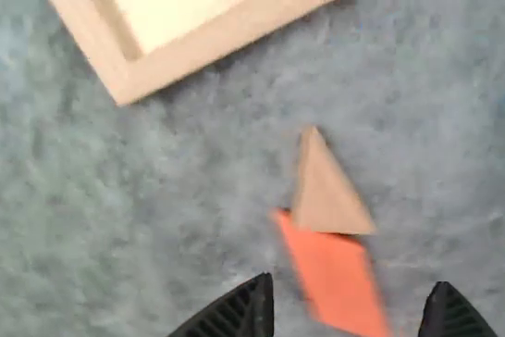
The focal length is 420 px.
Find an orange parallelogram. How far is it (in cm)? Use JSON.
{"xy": [335, 275], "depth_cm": 16.5}
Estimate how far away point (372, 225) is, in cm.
16.3
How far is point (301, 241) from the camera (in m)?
0.158
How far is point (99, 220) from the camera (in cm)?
15.2
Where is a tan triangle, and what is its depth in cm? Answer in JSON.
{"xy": [326, 190], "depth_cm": 14.7}
